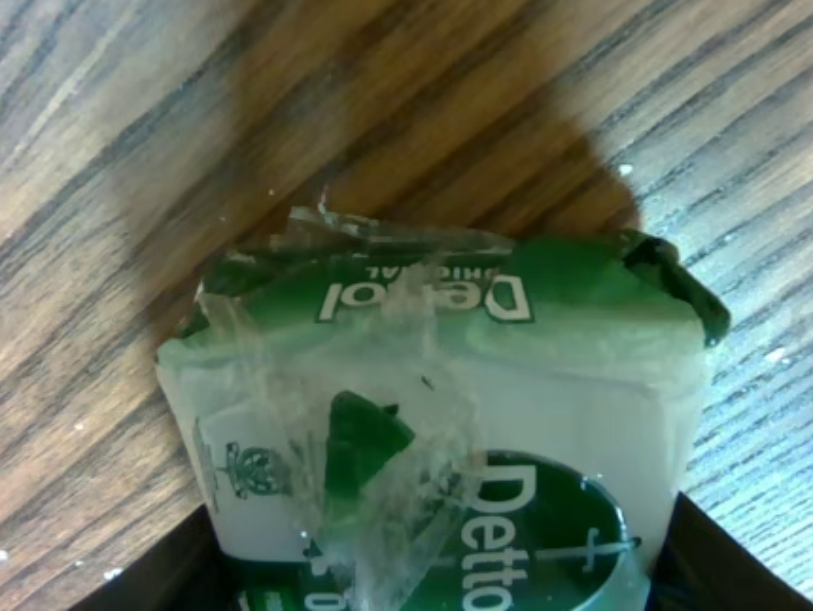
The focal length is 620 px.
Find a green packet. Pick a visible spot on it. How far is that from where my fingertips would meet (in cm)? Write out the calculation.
Where the fingertips would meet: pixel (445, 493), depth ≈ 9.5 cm
Green packet: pixel (433, 383), depth ≈ 5.5 cm
Ahead = object depth - fingertip depth = 5.5 - 9.5 = -4.0 cm
Right of the fingertips ≈ -0.1 cm
Down from the fingertips ≈ -2.5 cm
Total distance = √(ahead² + right² + down²) = √((-4.0)² + (-0.1)² + (-2.5)²) = 4.7 cm
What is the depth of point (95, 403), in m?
0.090
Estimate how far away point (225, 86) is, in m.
0.069
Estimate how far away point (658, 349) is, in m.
0.056
